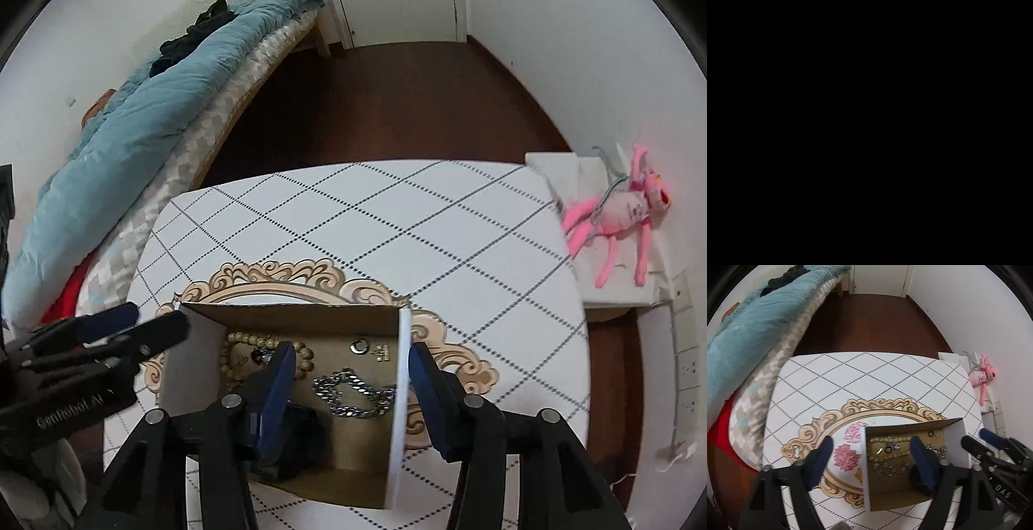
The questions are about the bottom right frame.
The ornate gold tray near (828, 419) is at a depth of 23 cm.
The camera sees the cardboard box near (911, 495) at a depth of 15 cm.
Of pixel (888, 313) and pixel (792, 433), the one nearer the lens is pixel (792, 433).
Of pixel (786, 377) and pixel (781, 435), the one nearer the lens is pixel (781, 435).
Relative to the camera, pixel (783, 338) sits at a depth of 30 cm.
